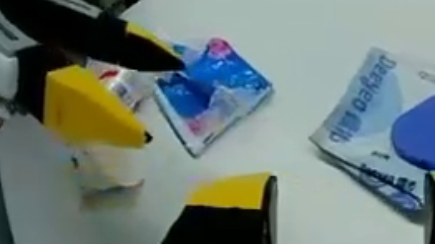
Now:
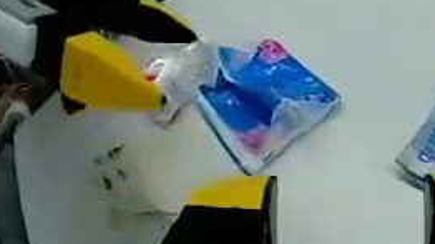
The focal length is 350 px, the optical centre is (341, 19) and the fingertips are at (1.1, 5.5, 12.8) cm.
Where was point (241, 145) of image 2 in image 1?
[188, 129]
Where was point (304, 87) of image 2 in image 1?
[243, 78]
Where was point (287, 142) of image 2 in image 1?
[224, 126]
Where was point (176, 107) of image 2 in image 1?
[137, 98]
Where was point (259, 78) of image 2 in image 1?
[208, 73]
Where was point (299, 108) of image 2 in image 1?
[235, 95]
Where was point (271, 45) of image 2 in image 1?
[219, 43]
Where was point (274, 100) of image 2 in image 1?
[212, 87]
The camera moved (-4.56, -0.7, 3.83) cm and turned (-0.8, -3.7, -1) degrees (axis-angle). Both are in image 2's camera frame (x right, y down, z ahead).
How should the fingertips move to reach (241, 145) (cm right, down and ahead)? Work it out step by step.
Same point in image 1: (188, 129)
Lens distortion: too large to triangulate
Depth by eye ≈ 27.7 cm
Right of the camera ≈ -8.6 cm
Down from the camera ≈ 10.8 cm
From the fingertips = (right, down, depth) − fingertips = (-8.6, 10.8, 27.7) − (1.1, 5.5, 12.8) = (-9.7, 5.3, 14.9) cm
Would closing now pinch that exact spot? no
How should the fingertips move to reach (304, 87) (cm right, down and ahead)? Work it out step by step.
Same point in image 1: (243, 78)
Lens distortion: too large to triangulate
Depth by eye ≈ 31.6 cm
Right of the camera = (x − centre x) × depth ÷ focal length = (304 − 341) × 31.6 ÷ 350 = -3.3 cm
Down from the camera = (y − centre y) × depth ÷ focal length = (87 − 19) × 31.6 ÷ 350 = 6.1 cm
From the fingertips = (right, down, depth) − fingertips = (-3.3, 6.1, 31.6) − (1.1, 5.5, 12.8) = (-4.4, 0.6, 18.8) cm
Would closing now pinch that exact spot? no
